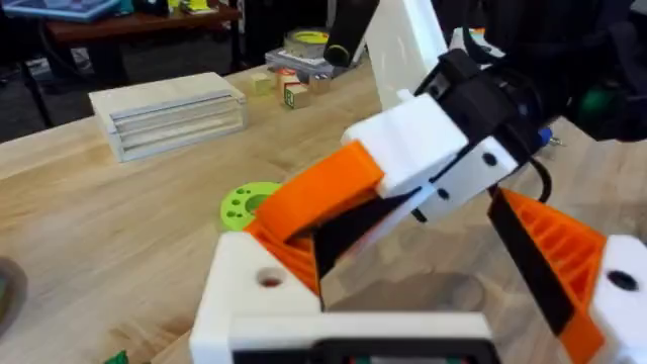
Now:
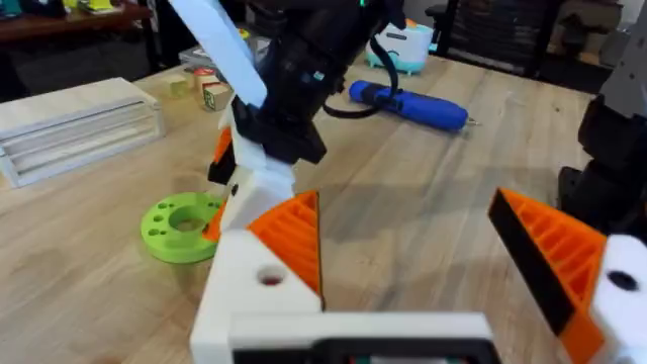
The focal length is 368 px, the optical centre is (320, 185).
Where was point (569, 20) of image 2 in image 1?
out of view
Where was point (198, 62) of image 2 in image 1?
[282, 62]
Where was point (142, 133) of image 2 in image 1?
[226, 124]
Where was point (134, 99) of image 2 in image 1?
[224, 92]
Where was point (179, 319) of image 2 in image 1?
hidden
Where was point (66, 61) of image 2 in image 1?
[161, 55]
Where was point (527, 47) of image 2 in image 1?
hidden
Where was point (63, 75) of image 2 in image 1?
[158, 68]
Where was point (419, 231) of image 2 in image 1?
[486, 246]
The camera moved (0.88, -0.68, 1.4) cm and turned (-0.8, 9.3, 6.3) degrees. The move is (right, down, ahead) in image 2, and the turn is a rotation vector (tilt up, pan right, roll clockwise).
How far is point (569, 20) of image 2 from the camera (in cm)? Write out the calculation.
In image 1: out of view, so can't triangulate
Depth by eye ≈ 159.6 cm
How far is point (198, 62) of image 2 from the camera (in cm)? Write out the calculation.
In image 1: (282, 62)
Lens distortion: small
Without the rotation = (282, 62) rotated by (0.8, -9.3, -6.3) degrees = (206, 60)
Parallax in x = 206 − 198 = 8 px, too small to triangulate
Depth by eye ≈ 68.9 cm
